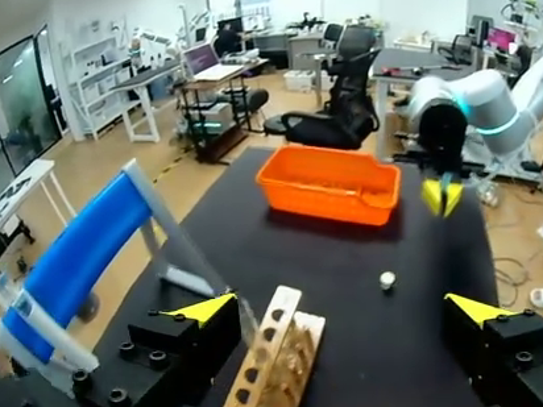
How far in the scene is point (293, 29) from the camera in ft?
12.55

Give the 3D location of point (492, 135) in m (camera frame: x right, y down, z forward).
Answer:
(0.398, -0.129, 0.386)

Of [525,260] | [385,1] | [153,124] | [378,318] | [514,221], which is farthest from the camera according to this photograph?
[385,1]

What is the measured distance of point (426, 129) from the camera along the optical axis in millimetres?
327

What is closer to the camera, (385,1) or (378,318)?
(378,318)

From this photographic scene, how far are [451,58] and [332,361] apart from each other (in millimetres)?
4815

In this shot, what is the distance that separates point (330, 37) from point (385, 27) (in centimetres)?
265.5

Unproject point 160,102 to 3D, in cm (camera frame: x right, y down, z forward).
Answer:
(-198.4, -166.5, 431.3)

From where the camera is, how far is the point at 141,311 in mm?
477

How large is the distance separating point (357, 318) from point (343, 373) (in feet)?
0.32

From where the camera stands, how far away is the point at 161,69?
9.552ft

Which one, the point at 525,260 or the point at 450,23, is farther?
the point at 450,23

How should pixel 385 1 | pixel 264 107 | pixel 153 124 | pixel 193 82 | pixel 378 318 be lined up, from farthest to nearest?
pixel 385 1, pixel 264 107, pixel 153 124, pixel 193 82, pixel 378 318

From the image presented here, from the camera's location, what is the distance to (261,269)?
520 mm

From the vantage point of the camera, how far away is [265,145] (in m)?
2.51

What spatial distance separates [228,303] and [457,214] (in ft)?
2.01

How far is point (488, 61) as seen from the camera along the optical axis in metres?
3.04

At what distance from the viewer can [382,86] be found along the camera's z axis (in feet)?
5.25

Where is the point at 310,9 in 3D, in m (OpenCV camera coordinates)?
(0.509, -3.607, 4.300)

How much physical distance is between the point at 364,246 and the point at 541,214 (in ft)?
6.22

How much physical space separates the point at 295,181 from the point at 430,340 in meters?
0.49

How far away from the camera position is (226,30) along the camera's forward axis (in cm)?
417.9

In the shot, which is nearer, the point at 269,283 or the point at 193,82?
the point at 269,283
